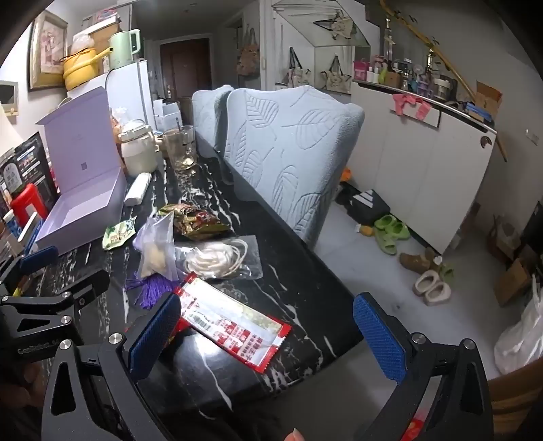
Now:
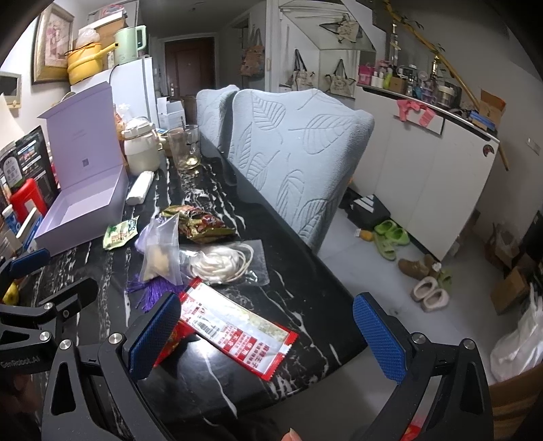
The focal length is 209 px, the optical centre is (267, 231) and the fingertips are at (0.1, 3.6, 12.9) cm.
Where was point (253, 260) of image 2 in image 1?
[247, 254]
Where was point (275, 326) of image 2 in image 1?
[268, 319]
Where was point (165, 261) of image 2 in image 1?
[161, 258]
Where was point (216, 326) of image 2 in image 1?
[210, 320]
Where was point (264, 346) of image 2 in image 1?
[258, 339]
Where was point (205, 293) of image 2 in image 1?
[200, 287]
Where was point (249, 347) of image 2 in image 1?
[243, 340]
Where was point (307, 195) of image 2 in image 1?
[301, 190]
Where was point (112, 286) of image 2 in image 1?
[112, 285]
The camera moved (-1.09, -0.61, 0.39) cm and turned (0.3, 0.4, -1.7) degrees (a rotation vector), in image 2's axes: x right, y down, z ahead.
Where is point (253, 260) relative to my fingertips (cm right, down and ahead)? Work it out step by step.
Same point in image 1: (247, 254)
Lens distortion: small
With the camera's turn undone = (247, 254) rotated by (-0.3, -0.4, 1.7) degrees = (245, 254)
Shift in x = 245 - 253 = -8 px, too small to triangulate
Depth ≈ 27.3 cm
Right of the camera = (x - centre x) × depth / focal length = (253 - 267) × 27.3 / 209 = -1.8 cm
Down from the camera = (y - centre y) × depth / focal length = (260 - 231) × 27.3 / 209 = 3.8 cm
Offset = (right, down, depth) - fingertips = (-1.8, 3.8, 27.3) - (0.1, 3.6, 12.9) = (-1.9, 0.2, 14.4) cm
Would the fingertips close on that exact spot? no
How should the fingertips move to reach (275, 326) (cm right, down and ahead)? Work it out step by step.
Same point in image 1: (268, 319)
Lens distortion: small
With the camera's turn undone = (268, 319) rotated by (-0.3, -0.4, 1.7) degrees = (264, 320)
Shift in x = 264 - 275 = -11 px
Pixels from centre = 264 - 267 = -3 px
Depth = (focal length × move right - pixels from centre × move ahead) / shift = (209 × (-1.09) - (-3) × 0.39) / (-11) = (-227.81 - (-1.17)) / (-11) = -226.64 / (-11) = 20.6 cm
Right of the camera ≈ 0.8 cm
Down from the camera ≈ 10.1 cm
Offset = (right, down, depth) - fingertips = (0.8, 10.1, 20.6) - (0.1, 3.6, 12.9) = (0.7, 6.5, 7.7) cm
Would the fingertips close on that exact spot? no
